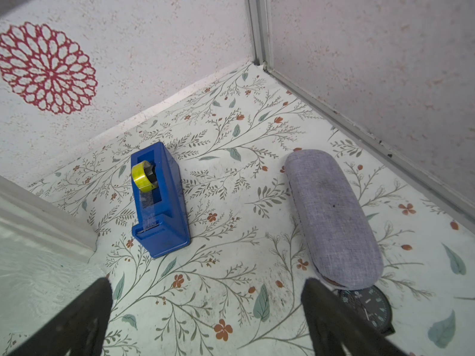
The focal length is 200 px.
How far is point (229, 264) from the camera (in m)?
0.251
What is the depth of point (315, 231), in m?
0.197
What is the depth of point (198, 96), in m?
0.491
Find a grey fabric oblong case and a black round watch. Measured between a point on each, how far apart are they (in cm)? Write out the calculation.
Grey fabric oblong case: pixel (330, 214), depth ≈ 20.1 cm
Black round watch: pixel (368, 307), depth ≈ 18.1 cm
Offset in the image plane ≈ 7.8 cm
Depth offset = 20.1 − 18.1 = 2.0 cm
Straight-line distance = √(offset in the image plane² + depth offset²) = √(7.8² + 2.0²) = 8.1 cm
